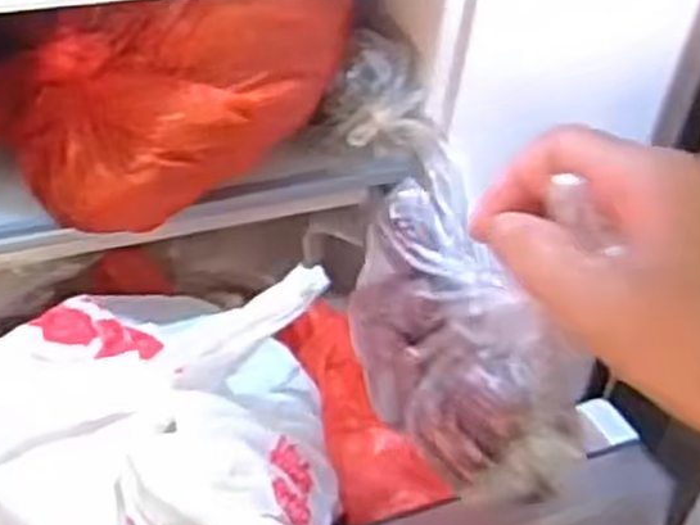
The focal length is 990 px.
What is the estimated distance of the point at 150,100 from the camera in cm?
47.8

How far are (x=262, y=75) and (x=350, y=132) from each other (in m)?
0.113

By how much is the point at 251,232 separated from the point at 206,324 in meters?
0.147

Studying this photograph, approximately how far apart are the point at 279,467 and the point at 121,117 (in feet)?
0.609

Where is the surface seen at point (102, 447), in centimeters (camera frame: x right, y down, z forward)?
(-10.8, 7.9, 42.6)

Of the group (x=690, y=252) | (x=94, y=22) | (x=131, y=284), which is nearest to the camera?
(x=690, y=252)

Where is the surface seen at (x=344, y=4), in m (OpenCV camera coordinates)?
(-0.004, -0.154, 0.584)

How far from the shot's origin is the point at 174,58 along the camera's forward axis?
0.496m

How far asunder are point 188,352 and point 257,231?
15.8 centimetres

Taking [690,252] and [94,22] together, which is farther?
[94,22]

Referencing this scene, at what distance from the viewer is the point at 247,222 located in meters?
0.609

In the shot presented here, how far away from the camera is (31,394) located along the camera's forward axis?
0.421 meters

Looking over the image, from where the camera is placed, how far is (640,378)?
321 mm

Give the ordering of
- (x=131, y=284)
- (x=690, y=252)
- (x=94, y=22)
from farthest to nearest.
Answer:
(x=131, y=284) > (x=94, y=22) > (x=690, y=252)

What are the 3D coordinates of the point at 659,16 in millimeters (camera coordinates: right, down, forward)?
(138, -113, 465)

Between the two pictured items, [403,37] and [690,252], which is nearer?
[690,252]

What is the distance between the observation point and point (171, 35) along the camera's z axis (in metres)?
0.494

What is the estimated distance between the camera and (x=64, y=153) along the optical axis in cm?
49.6

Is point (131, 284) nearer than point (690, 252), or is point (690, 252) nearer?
point (690, 252)

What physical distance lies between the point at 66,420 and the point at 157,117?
0.151 metres

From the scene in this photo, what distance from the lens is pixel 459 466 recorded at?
353mm

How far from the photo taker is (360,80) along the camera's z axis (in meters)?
0.578
